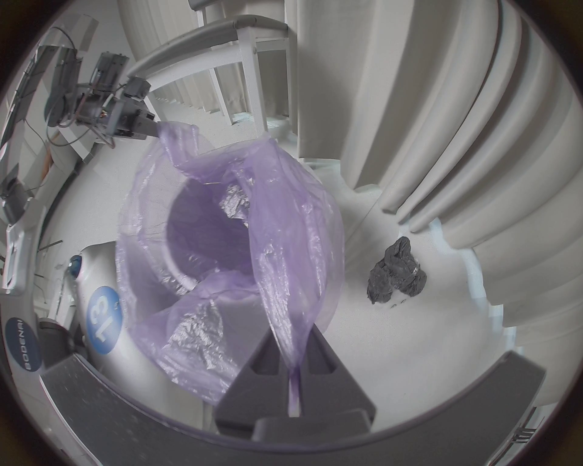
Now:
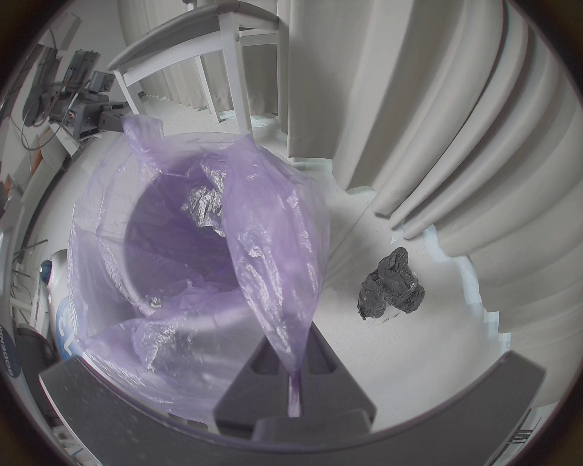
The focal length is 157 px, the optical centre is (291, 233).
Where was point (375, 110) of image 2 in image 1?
[380, 116]
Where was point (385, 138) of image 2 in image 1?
[389, 139]
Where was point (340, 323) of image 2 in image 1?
[351, 309]
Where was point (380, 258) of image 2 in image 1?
[386, 247]
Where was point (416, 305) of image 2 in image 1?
[419, 288]
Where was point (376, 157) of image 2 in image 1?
[381, 156]
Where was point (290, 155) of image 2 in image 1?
[300, 155]
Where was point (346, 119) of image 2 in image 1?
[353, 122]
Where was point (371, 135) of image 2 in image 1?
[377, 137]
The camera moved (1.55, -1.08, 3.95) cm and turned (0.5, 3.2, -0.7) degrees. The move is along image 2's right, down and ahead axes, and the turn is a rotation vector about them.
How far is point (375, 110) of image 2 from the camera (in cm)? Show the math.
Same point in image 1: (380, 116)
Lens distortion: too large to triangulate
Depth ≈ 21.6 cm
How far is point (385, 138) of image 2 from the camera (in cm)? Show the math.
Same point in image 1: (389, 139)
Lens distortion: too large to triangulate
Depth ≈ 27.5 cm
